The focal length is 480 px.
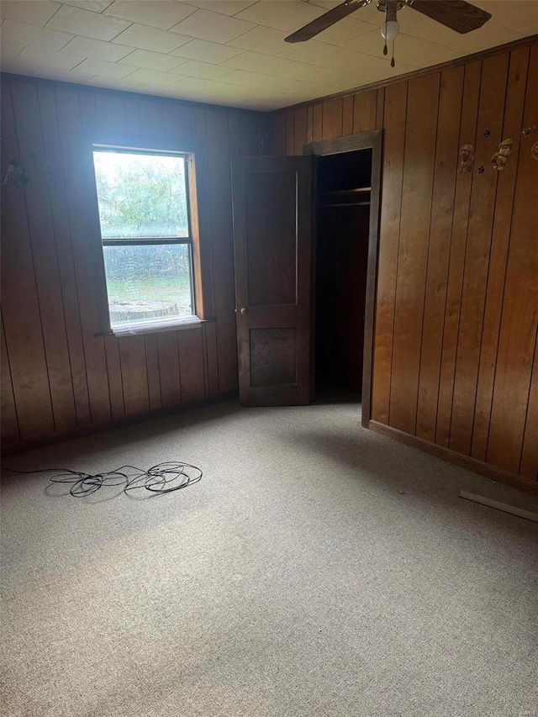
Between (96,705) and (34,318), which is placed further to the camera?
(34,318)

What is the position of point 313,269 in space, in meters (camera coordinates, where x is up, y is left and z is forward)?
(0.78, -0.39, 4.21)

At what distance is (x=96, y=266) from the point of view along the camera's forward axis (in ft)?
12.0

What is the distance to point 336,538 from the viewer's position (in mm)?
2525

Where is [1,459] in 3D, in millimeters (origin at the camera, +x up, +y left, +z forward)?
(-722, 1916, 3449)

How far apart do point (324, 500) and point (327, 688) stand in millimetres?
1233

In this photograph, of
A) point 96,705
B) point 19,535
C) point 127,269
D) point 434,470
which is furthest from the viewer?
point 127,269

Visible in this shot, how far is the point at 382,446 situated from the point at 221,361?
1.72 m

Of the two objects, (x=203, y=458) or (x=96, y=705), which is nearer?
(x=96, y=705)

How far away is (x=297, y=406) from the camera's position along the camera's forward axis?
4.44 metres

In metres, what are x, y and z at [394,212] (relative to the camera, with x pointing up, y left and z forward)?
(1.05, -0.90, 3.46)

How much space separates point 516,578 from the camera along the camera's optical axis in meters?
2.21

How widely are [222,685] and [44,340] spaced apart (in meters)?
2.67

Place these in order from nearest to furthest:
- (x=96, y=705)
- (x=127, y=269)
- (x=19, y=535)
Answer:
(x=96, y=705) < (x=19, y=535) < (x=127, y=269)

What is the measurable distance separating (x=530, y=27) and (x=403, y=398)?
2327 millimetres

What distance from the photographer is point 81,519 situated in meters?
2.73

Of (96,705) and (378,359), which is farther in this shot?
(378,359)

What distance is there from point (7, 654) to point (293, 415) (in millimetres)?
2735

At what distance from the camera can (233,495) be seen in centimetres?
295

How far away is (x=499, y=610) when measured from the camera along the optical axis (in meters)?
2.03

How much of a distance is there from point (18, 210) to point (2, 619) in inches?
99.4

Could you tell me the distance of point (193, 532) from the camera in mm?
2598

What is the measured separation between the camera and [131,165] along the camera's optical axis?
3787mm
